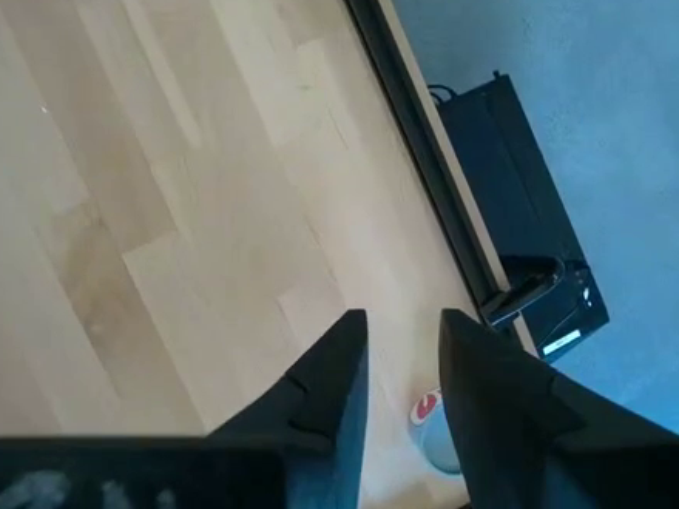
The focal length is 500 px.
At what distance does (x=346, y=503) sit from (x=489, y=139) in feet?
2.553

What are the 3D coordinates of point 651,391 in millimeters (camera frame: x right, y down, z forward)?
(909, 397, 1415)

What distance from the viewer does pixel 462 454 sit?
89mm

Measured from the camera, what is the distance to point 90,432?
38.2 cm

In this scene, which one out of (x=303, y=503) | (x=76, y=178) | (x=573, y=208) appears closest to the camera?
(x=303, y=503)

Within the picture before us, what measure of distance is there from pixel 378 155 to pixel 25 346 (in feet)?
1.014

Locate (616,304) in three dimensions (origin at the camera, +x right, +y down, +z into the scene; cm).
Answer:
(78.6, 14.2, 138.7)

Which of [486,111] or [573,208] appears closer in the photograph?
[486,111]

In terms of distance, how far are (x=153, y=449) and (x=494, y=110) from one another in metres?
0.829

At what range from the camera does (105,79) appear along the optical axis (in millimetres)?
376

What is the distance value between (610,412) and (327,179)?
1.161 ft

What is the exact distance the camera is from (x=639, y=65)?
137.5cm

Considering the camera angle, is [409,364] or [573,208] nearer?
[409,364]

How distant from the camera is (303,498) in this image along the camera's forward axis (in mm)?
47

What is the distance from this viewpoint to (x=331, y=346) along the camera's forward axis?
83mm

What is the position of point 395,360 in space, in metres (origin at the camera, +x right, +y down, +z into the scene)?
(0.047, 0.088, 0.415)

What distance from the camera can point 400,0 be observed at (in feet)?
4.115

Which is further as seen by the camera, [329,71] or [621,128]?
[621,128]

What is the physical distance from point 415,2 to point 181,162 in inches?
43.11

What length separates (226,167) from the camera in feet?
1.282

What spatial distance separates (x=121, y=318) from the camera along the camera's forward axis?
38.3 centimetres

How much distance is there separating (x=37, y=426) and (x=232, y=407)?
144 millimetres

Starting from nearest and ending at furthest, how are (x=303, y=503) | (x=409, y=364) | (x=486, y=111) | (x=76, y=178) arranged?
(x=303, y=503) → (x=76, y=178) → (x=409, y=364) → (x=486, y=111)
